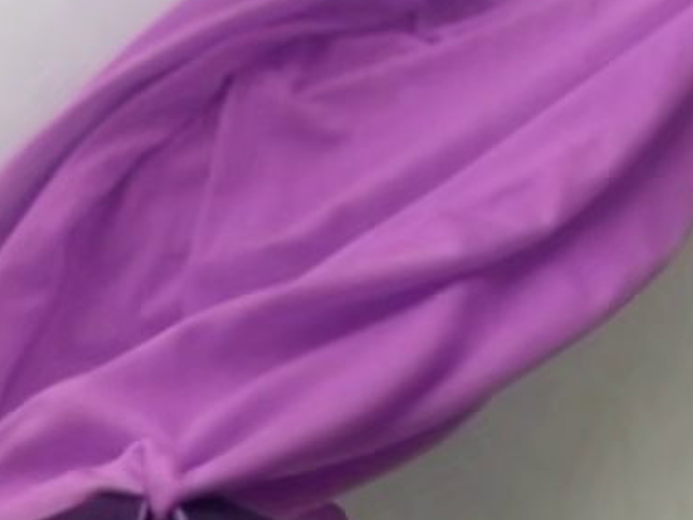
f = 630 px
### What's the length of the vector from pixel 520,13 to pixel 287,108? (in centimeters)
15.6

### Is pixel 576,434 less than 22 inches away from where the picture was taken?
Yes.

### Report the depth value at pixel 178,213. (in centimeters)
25.4

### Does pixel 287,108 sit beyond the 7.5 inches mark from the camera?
Yes.

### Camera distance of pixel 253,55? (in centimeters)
29.0

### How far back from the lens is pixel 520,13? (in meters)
0.333

